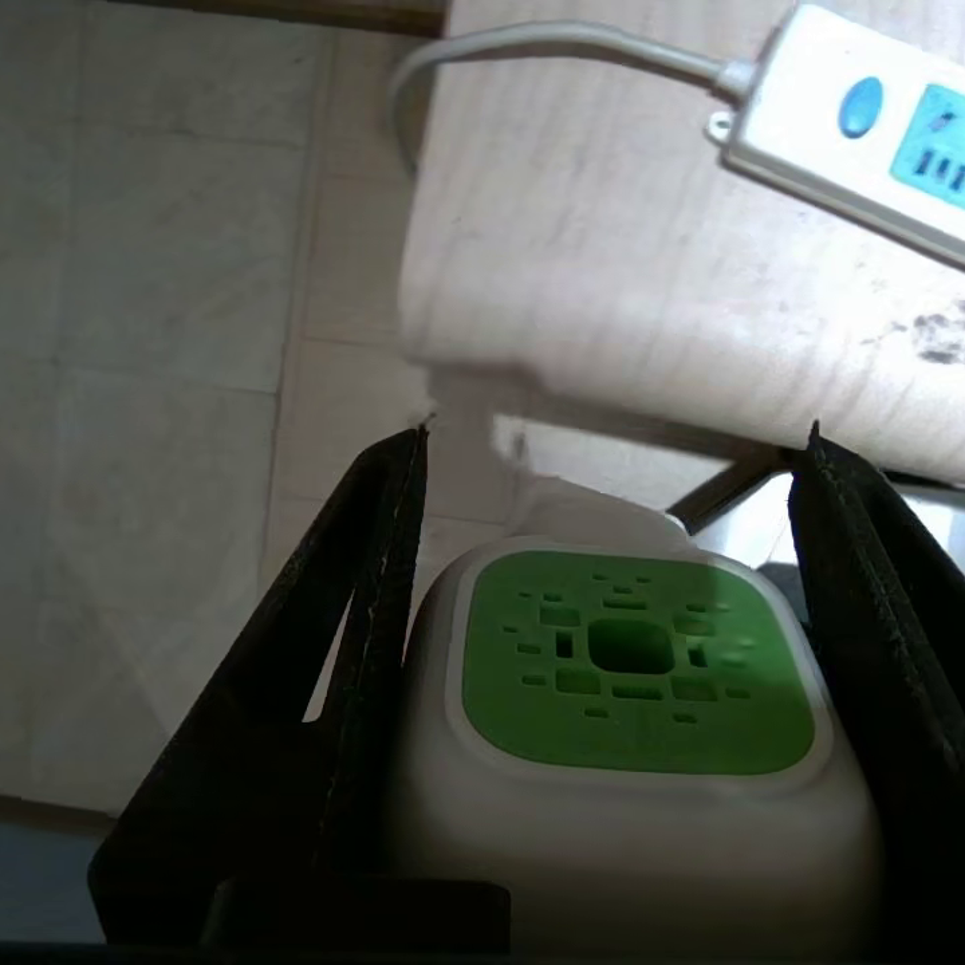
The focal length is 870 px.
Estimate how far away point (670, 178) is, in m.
0.326
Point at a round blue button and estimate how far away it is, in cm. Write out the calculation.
Position in the image: (861, 105)
Edge pixels: (846, 136), (876, 76)
Size in the image = √((876 − 846)² + (136 − 76)²) = 67 px
Physical size ≈ 2.2 cm
Depth = focal length × physical size ÷ size in the image = 870 × 2.2 ÷ 67 = 28.6 cm
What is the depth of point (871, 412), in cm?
33.7
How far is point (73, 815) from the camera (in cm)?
121.4
